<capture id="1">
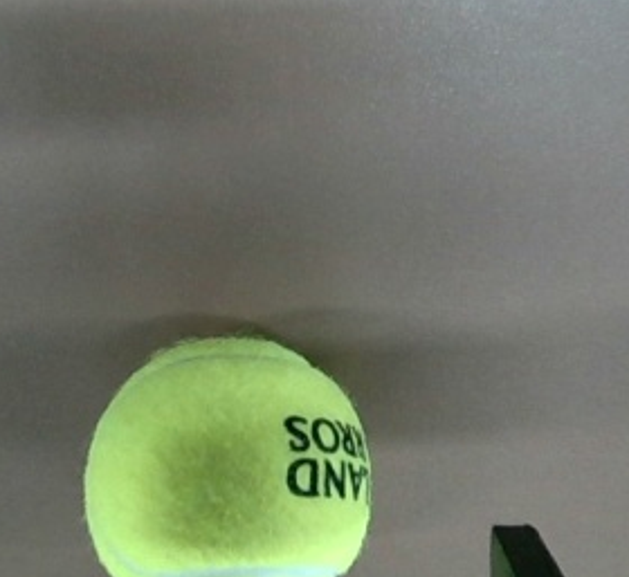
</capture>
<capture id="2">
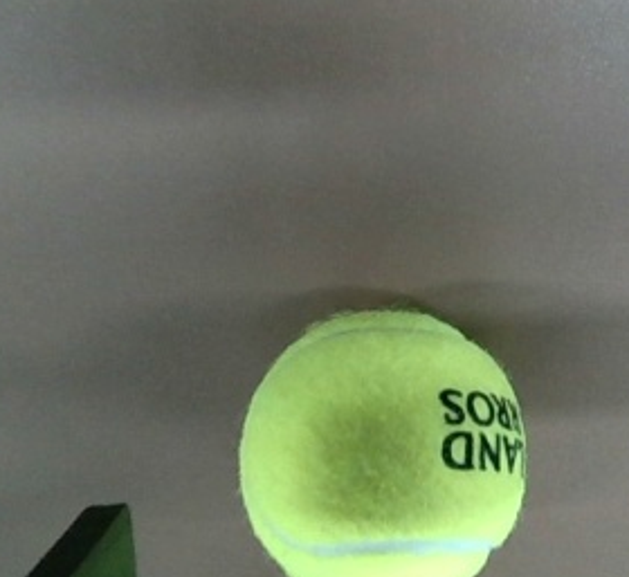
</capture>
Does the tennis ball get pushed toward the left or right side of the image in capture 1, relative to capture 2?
left
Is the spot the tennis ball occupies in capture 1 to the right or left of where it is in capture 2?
left
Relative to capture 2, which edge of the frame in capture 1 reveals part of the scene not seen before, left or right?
right
